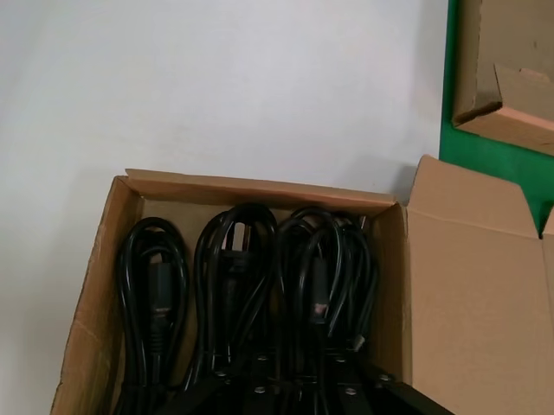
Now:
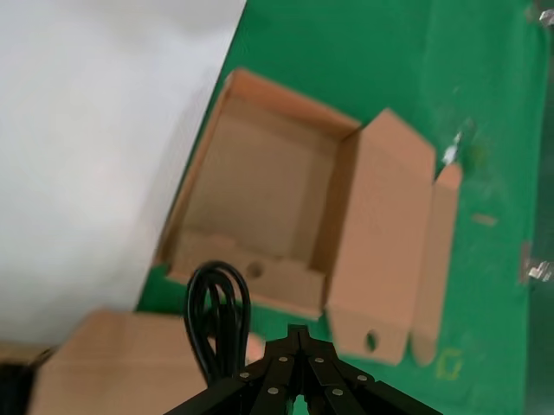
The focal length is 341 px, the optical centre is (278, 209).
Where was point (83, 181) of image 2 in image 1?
[352, 37]
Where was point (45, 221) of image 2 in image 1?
[326, 80]
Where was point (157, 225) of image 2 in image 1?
[434, 81]
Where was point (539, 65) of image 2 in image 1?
out of view
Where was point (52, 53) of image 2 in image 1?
out of view
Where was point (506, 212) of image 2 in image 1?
out of view
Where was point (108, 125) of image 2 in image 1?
out of view
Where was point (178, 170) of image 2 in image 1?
[440, 21]
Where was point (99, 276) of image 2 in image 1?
[392, 138]
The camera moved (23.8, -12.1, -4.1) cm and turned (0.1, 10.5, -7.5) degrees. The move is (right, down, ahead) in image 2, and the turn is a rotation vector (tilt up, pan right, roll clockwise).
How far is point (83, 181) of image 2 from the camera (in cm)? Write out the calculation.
Match in image 1: (352, 37)
Lens distortion: small
With the camera's turn undone = (352, 37) rotated by (-0.1, -10.5, 7.5) degrees = (309, 49)
Disparity in x = 309 − 83 = 226 px
Pixels from centre = 309 − 278 = 31 px
Depth = (focal length × move right − pixels from centre × move ahead) / disparity = (341 × 23.8 − 31 × (-4.1)) / 226 = (8115.8 − (-127.1)) / 226 = 8242.9 / 226 = 36.5 cm
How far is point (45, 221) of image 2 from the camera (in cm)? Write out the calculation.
Match in image 1: (326, 80)
Lens distortion: small
With the camera's turn undone = (326, 80) rotated by (-0.1, -10.5, 7.5) degrees = (279, 86)
Disparity in x = 279 − 45 = 234 px
Pixels from centre = 279 − 278 = 1 px
Depth = (focal length × move right − pixels from centre × move ahead) / disparity = (341 × 23.8 − 1 × (-4.1)) / 234 = (8115.8 − (-4.1)) / 234 = 8119.9 / 234 = 34.7 cm
